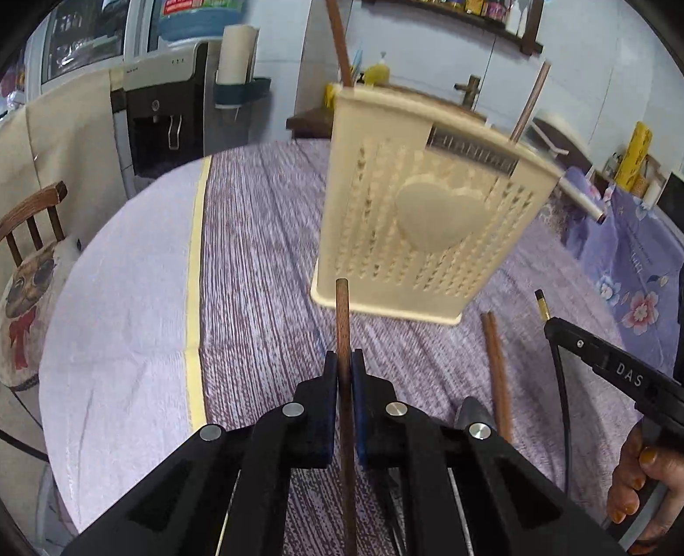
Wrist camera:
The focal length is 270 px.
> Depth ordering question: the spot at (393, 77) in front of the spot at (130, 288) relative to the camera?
No
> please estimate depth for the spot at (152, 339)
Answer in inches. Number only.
6.2
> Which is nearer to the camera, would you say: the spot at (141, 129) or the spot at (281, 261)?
spot at (281, 261)
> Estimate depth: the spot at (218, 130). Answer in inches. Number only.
24.3
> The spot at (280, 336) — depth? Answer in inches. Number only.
7.2
